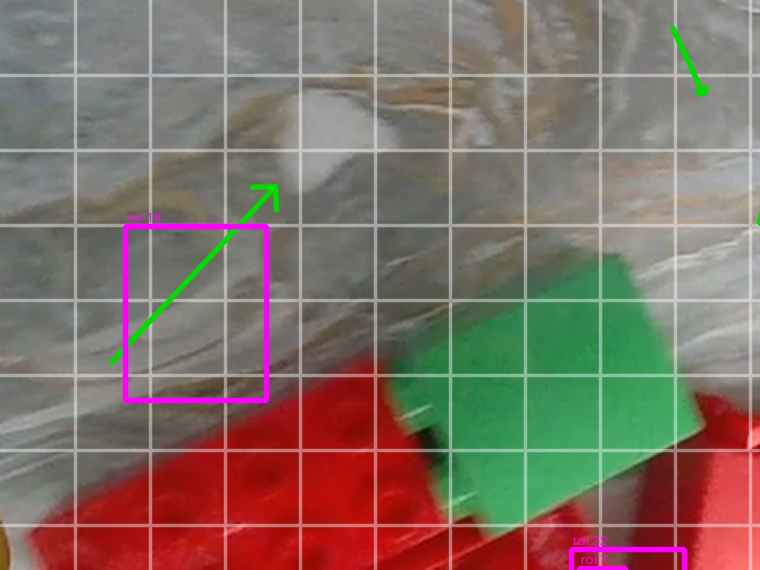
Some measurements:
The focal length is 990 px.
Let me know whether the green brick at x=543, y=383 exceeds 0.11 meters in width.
No
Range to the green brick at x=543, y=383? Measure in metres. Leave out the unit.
0.15
